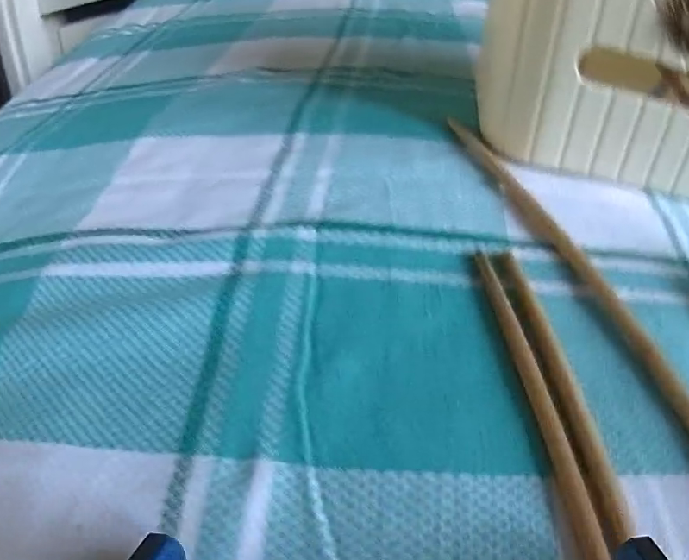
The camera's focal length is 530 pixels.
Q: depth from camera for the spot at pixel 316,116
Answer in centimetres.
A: Somewhere near 27.4 cm.
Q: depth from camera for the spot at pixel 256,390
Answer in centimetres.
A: Somewhere near 14.7 cm.
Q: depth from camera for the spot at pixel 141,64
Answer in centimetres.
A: Somewhere near 36.8 cm.
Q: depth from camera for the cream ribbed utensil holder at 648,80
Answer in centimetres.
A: Somewhere near 19.5 cm.
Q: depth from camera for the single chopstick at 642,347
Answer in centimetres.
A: Somewhere near 15.4 cm.
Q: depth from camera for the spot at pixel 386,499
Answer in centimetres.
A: Somewhere near 12.2 cm.
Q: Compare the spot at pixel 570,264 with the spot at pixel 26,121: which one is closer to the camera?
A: I'd say the spot at pixel 570,264.
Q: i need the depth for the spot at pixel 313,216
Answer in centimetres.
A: 20.7 cm or so.
